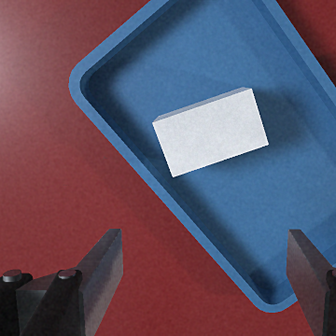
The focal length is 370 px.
Going by the picture from the wrist, should the gripper shift up or shift down to point at the block seen at (210, 131)?
Answer: up
Let me know the depth of the block seen at (210, 131). Give it in centimetres. Round it.
Answer: 24
